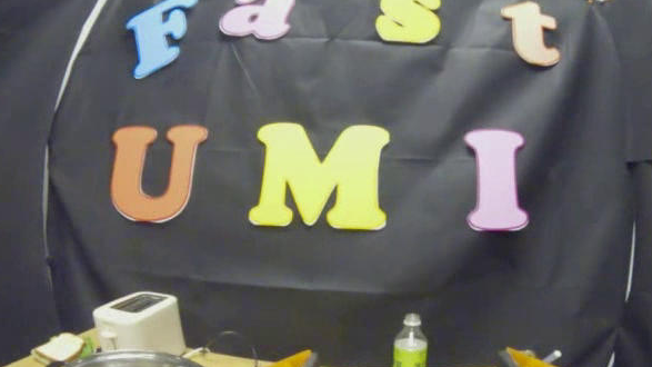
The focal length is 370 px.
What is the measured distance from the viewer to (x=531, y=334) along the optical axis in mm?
776

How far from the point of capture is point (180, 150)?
922 millimetres

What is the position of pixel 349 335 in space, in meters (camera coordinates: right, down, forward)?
(0.046, 0.439, 0.845)

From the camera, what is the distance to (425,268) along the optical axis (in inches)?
33.43

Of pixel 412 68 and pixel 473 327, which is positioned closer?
pixel 473 327

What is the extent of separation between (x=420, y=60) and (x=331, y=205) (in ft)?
1.74

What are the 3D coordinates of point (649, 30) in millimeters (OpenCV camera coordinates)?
(910, -580, 649)

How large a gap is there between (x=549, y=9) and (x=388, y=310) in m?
1.22

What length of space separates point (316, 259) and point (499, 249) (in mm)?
479

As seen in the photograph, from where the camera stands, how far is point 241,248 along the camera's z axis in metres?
0.91

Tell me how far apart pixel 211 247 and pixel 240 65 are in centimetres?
56.9

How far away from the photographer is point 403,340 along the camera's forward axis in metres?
0.57

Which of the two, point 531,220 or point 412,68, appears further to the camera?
point 412,68

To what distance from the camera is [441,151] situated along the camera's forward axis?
2.965ft

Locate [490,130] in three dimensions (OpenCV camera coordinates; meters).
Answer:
(0.434, -0.171, 0.884)

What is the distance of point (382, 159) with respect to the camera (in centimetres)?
92.4

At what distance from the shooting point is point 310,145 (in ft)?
3.10

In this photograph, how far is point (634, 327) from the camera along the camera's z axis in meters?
0.64

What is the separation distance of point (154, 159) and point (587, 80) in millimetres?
1285

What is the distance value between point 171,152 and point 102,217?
0.28 meters
